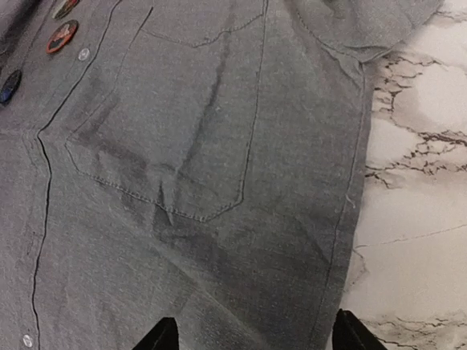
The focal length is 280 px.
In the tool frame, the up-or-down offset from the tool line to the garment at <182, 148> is 4cm up.
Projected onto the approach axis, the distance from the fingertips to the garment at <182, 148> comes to 8cm.
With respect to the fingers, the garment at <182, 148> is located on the left.
